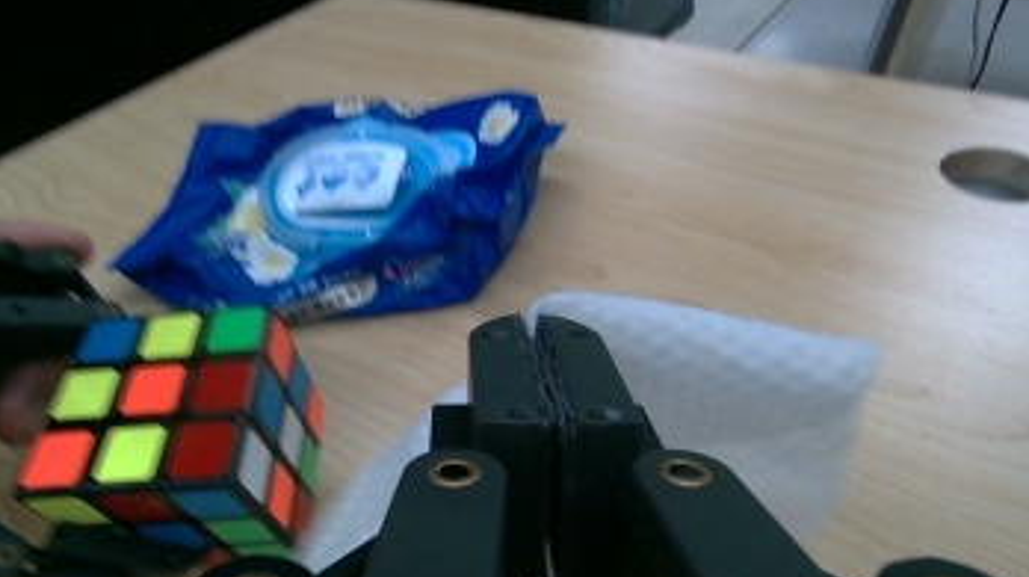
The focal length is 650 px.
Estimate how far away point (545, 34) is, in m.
0.50
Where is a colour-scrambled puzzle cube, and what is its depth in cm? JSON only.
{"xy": [172, 457], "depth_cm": 15.3}
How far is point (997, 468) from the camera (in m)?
0.21
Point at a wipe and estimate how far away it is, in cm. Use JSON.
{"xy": [347, 211], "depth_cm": 31.6}
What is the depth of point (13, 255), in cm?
19.0
